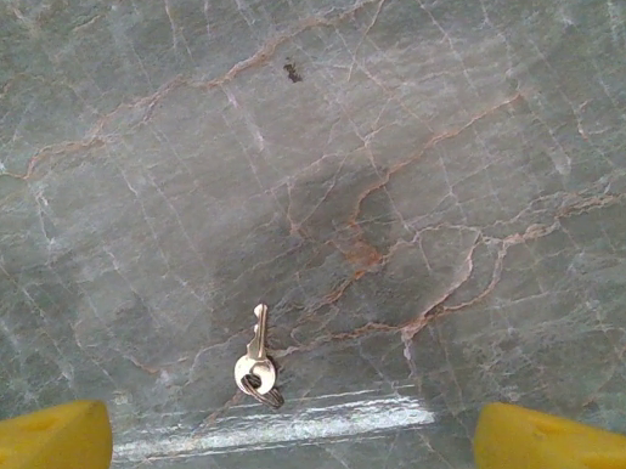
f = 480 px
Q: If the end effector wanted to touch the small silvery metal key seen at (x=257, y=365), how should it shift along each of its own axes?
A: left: 1.2 cm, then down: 3.1 cm, then forward: 5.5 cm
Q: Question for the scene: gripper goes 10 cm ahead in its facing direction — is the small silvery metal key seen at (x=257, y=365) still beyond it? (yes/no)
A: no
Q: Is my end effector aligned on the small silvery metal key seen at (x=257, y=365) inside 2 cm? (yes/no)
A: no
